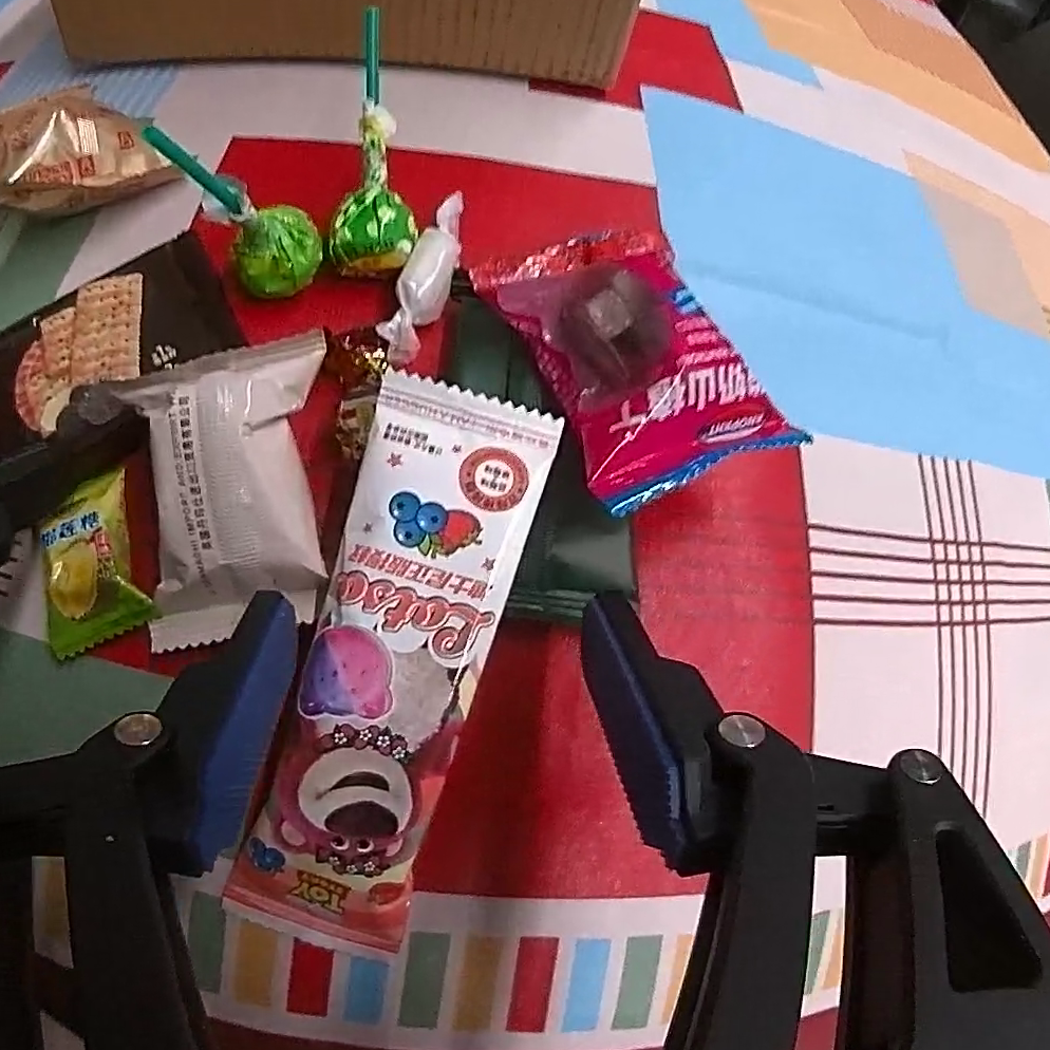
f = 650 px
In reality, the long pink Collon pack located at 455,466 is 0.03 meters wide.
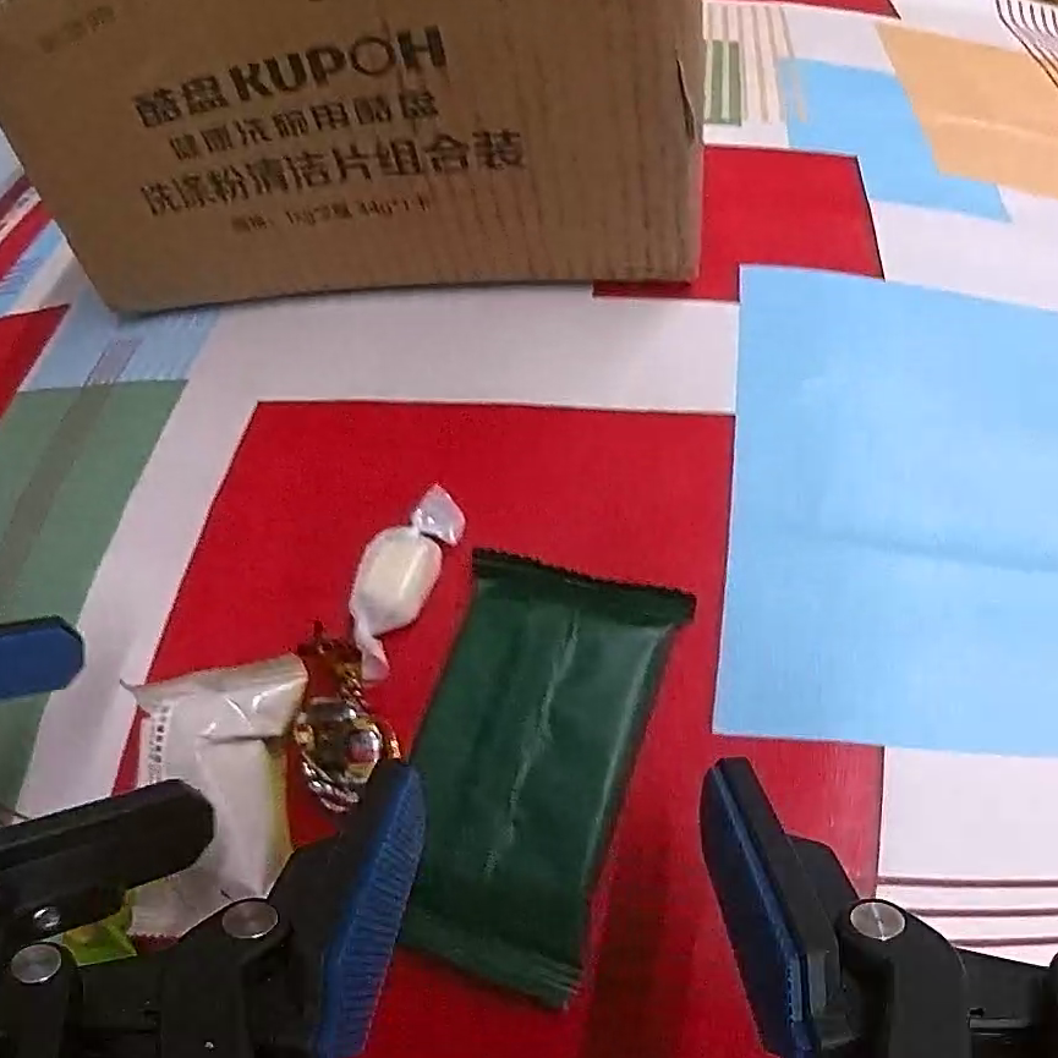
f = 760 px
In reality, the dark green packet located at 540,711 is 0.05 meters wide.
